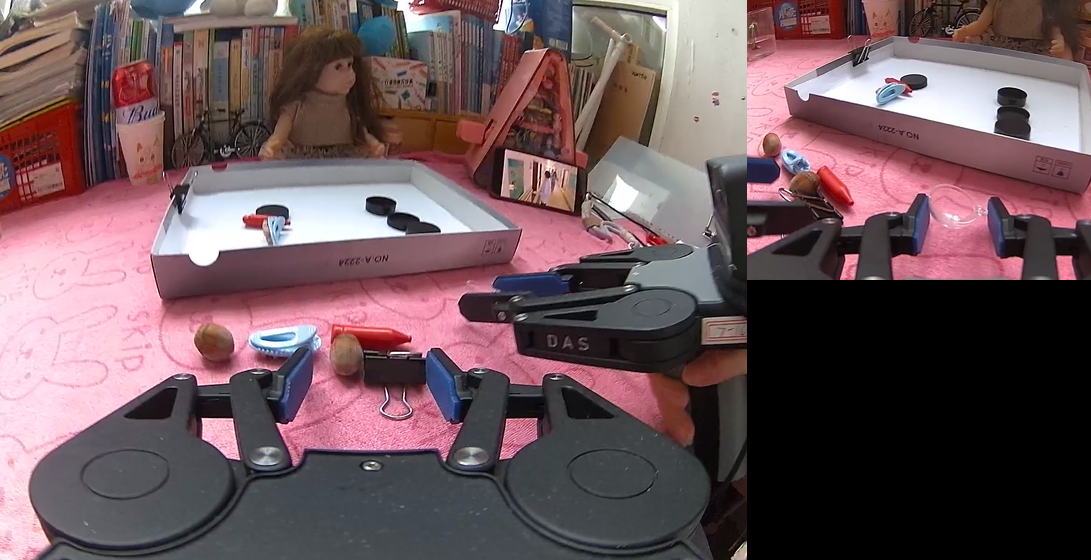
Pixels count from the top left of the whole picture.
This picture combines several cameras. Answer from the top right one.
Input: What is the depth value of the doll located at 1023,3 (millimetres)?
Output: Approximately 400 millimetres.
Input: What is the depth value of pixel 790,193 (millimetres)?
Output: Approximately 189 millimetres.
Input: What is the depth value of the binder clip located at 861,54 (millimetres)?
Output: Approximately 382 millimetres.
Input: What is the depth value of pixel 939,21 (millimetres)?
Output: Approximately 558 millimetres.
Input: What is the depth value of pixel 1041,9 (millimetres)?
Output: Approximately 394 millimetres.
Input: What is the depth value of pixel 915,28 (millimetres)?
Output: Approximately 583 millimetres.
